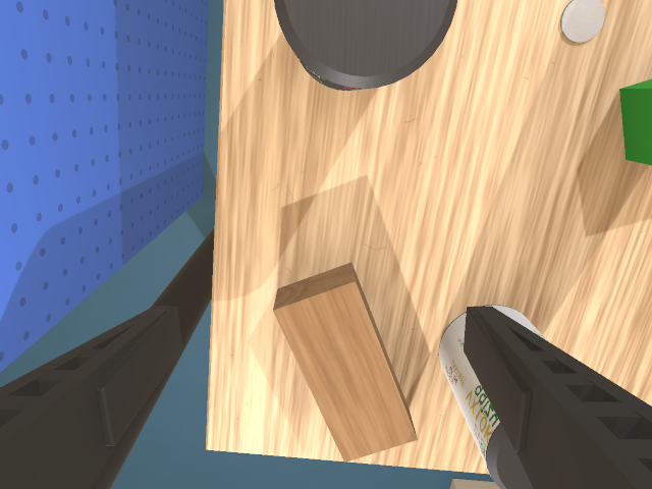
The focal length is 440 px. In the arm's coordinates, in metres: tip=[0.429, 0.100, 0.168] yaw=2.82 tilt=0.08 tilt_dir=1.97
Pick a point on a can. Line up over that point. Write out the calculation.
Can: pixel (364, 38)
Where the gripper would land: (320, 184)
Error right in the image ≈ 0.017 m
Error up in the image ≈ 0.076 m
Image right, in the arm's axes = (cos(yaw), sin(yaw)) = (cos(2.82), sin(2.82)) = (-0.949, 0.316)
Image up, in the arm's axes = (-sin(yaw), cos(yaw)) = (-0.316, -0.949)
Move = error right · image right + error up · image up = 0.017 · (-0.949, 0.316) + 0.076 · (-0.316, -0.949) = (-0.040, -0.067) m
Target = tip + move = (0.429, 0.100) + (-0.040, -0.067) = (0.389, 0.033) m
Distance to move = √((-0.040)² + (-0.067)²) = 0.078 m
Lined up to begin with (within 0.02 m)? 0.078 ≥ 0.02, so no
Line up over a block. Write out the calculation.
Block: pixel (344, 362)
Where the gripper would land: (320, 184)
Error right in the image ≈ 0.014 m
Error up in the image ≈ -0.118 m
Image right, in the arm's axes = (cos(yaw), sin(yaw)) = (cos(2.82), sin(2.82)) = (-0.949, 0.316)
Image up, in the arm's axes = (-sin(yaw), cos(yaw)) = (-0.316, -0.949)
Move = error right · image right + error up · image up = 0.014 · (-0.949, 0.316) + (-0.118) · (-0.316, -0.949) = (0.024, 0.116) m
Target = tip + move = (0.429, 0.100) + (0.024, 0.116) = (0.453, 0.216) m
Distance to move = √(0.024² + 0.116²) = 0.118 m
Lined up to begin with (within 0.02 m)? 0.118 ≥ 0.02, so no
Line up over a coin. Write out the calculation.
Coin: pixel (582, 19)
Where the gripper would land: (320, 184)
Error right in the image ≈ 0.160 m
Error up in the image ≈ 0.096 m
Image right, in the arm's axes = (cos(yaw), sin(yaw)) = (cos(2.82), sin(2.82)) = (-0.949, 0.316)
Image up, in the arm's axes = (-sin(yaw), cos(yaw)) = (-0.316, -0.949)
Move = error right · image right + error up · image up = 0.160 · (-0.949, 0.316) + 0.096 · (-0.316, -0.949) = (-0.182, -0.041) m
Target = tip + move = (0.429, 0.100) + (-0.182, -0.041) = (0.247, 0.059) m
Distance to move = √((-0.182)² + (-0.041)²) = 0.187 m
Lined up to begin with (within 0.02 m)? 0.187 ≥ 0.02, so no
